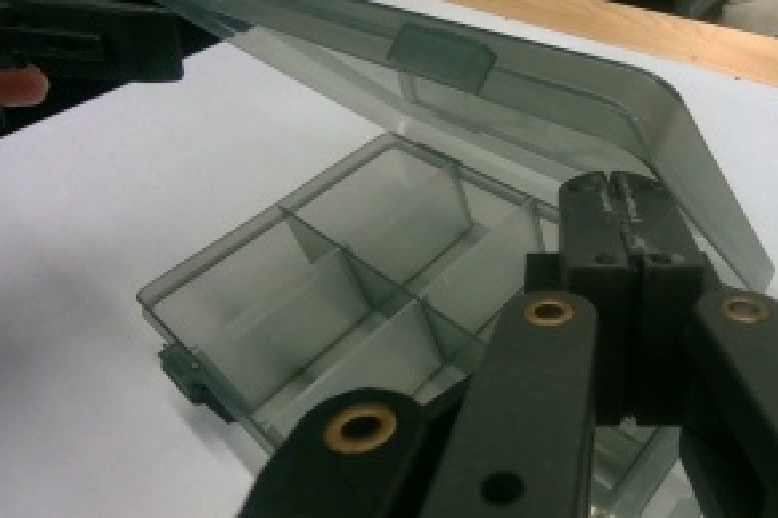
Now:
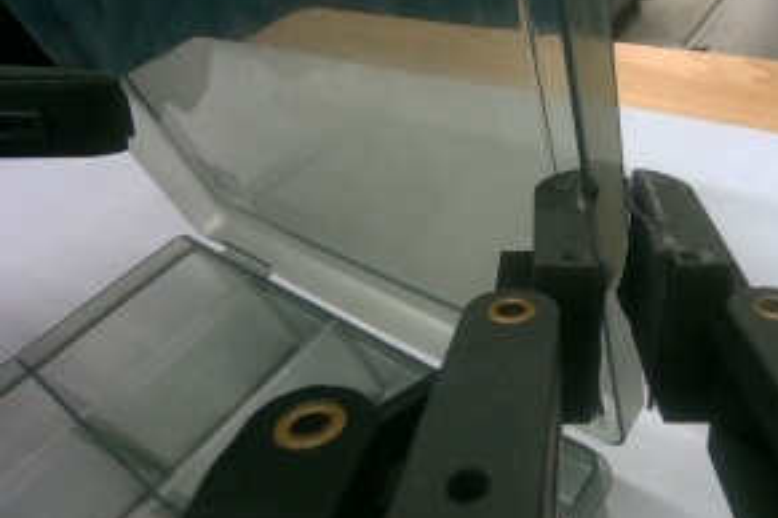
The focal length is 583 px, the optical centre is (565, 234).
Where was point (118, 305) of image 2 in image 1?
[356, 173]
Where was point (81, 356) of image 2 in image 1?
[333, 204]
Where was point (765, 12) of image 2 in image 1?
out of view
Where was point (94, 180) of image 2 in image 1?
[289, 88]
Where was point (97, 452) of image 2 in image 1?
[359, 267]
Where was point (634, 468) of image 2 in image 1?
hidden
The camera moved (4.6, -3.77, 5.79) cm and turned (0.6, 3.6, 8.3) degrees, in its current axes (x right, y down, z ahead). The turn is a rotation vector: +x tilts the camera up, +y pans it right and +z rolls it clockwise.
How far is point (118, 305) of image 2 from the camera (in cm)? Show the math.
Same point in image 1: (356, 173)
Lens distortion: small
Without the rotation = (356, 173) rotated by (-0.6, -3.6, -8.3) degrees = (308, 212)
Parallax in x = 308 - 118 = 190 px
Pixels from centre = 308 - 565 = -257 px
Depth = (focal length × move right - pixels from centre × move ahead) / parallax = (583 × 4.6 - (-257) × 5.79) / 190 = (2681.8 - (-1488.03)) / 190 = 4169.83 / 190 = 21.9 cm
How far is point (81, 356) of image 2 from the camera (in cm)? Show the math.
Same point in image 1: (333, 204)
Lens distortion: small
Without the rotation = (333, 204) rotated by (-0.6, -3.6, -8.3) degrees = (288, 247)
Parallax in x = 288 - 81 = 207 px
Pixels from centre = 288 - 565 = -277 px
Depth = (focal length × move right - pixels from centre × move ahead) / parallax = (583 × 4.6 - (-277) × 5.79) / 207 = (2681.8 - (-1603.83)) / 207 = 4285.63 / 207 = 20.7 cm
